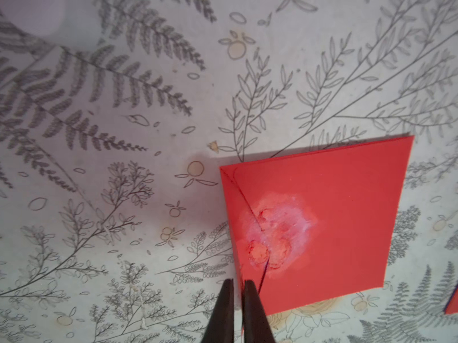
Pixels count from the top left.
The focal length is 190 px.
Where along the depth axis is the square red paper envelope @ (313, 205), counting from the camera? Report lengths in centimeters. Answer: roughly 11.3 cm
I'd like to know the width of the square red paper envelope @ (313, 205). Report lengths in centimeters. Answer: roughly 10.6 cm
